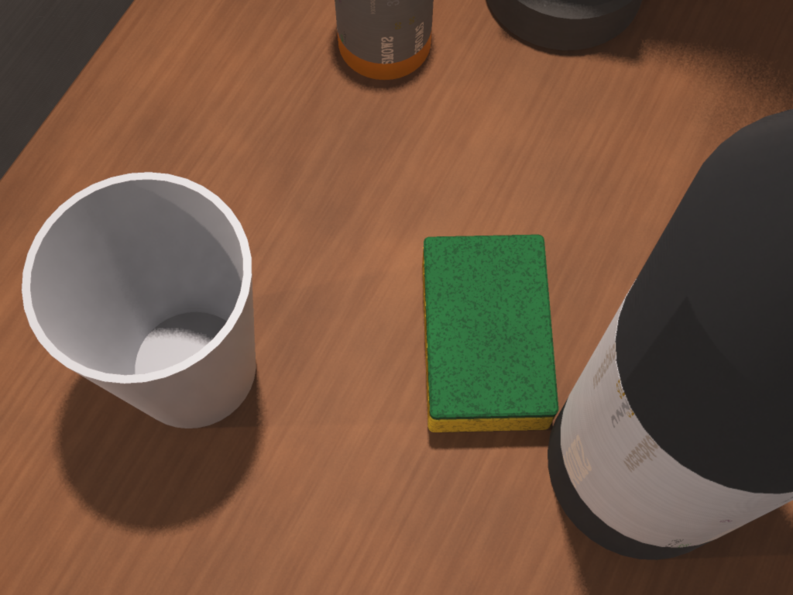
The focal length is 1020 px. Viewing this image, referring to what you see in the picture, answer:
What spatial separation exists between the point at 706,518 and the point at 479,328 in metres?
0.143

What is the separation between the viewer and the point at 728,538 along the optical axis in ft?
1.502

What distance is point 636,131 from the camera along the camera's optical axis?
0.535 meters

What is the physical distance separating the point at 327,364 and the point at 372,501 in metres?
0.069

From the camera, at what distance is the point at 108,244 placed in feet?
1.384

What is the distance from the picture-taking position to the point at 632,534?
1.354 feet

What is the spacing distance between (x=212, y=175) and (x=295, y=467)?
158 millimetres

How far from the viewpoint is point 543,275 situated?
1.550ft

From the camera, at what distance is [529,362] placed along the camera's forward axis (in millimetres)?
457

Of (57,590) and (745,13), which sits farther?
(745,13)

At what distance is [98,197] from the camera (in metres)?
0.396

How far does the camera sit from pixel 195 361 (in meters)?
0.367

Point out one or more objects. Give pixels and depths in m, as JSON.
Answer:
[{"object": "sponge", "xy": [488, 334], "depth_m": 0.462}]

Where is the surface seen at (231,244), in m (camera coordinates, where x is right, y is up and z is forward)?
(-0.066, 0.021, 0.405)

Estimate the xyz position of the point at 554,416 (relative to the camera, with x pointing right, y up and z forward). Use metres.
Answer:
(0.070, -0.053, 0.453)

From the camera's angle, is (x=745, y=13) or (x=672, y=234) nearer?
(x=672, y=234)

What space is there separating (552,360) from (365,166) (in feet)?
0.478

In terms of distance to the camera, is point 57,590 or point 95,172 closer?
point 57,590
